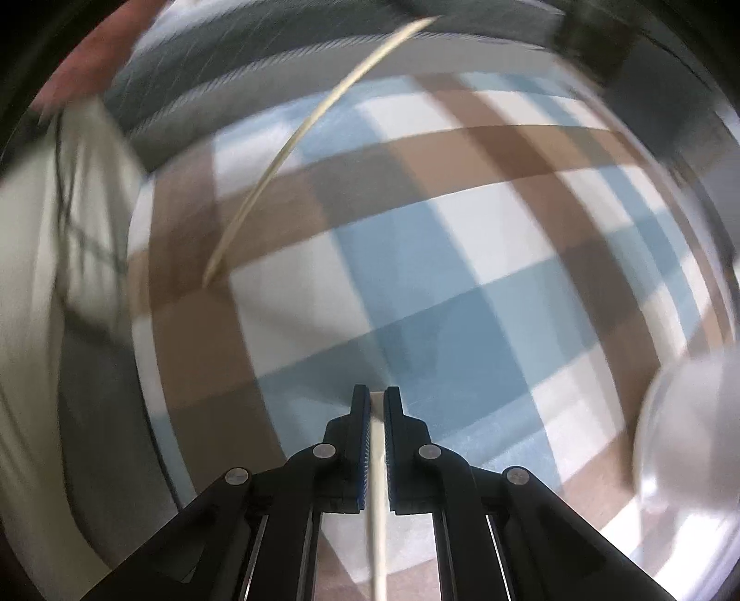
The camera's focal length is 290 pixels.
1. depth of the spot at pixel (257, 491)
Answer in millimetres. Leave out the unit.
63
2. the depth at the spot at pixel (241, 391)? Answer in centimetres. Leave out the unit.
15
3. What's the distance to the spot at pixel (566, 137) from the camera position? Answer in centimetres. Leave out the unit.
23
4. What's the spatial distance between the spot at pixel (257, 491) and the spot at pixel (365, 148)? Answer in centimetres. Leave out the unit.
23
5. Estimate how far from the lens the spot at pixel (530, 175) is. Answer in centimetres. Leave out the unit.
20
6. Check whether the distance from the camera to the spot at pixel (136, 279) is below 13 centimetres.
no
